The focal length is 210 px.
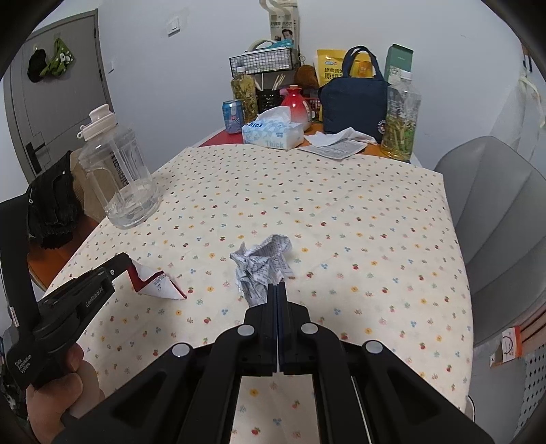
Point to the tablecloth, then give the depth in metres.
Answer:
(341, 205), 0.313 metres

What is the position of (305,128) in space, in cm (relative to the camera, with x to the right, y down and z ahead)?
(9.6, -30.8, 55.0)

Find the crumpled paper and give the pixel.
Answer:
[263,270]

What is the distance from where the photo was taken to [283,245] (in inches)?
9.06

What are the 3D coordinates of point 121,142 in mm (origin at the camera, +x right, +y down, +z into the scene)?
(-242, -147, 248)

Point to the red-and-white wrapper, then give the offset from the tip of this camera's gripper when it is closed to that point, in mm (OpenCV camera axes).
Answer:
(155, 282), offset (-135, 19, 81)

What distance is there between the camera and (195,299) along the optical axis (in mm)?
220

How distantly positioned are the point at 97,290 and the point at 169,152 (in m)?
1.37

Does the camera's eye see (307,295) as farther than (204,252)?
No

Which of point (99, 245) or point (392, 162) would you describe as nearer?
point (99, 245)

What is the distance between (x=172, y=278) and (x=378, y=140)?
0.59 meters

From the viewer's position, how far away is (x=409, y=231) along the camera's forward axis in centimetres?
26.5

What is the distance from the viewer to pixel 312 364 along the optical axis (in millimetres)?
62

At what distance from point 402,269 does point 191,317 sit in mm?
255

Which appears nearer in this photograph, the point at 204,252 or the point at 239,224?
the point at 204,252

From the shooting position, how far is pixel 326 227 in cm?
28.4

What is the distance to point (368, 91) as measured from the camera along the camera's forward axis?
413 millimetres

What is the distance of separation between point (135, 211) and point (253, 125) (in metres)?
0.35

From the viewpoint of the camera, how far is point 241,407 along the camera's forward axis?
0.14 m

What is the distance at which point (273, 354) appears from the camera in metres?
0.07
